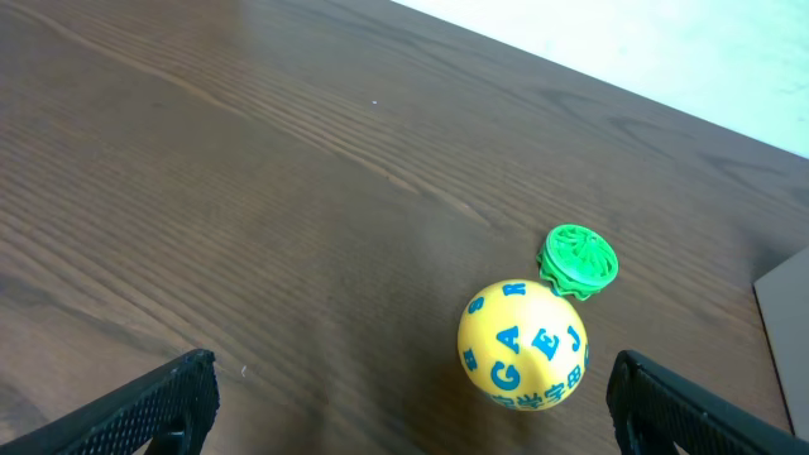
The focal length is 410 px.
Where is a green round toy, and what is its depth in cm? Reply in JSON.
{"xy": [577, 258], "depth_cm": 27.9}
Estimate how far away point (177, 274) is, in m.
0.238
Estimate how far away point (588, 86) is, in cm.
52.0
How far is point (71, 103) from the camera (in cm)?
31.7
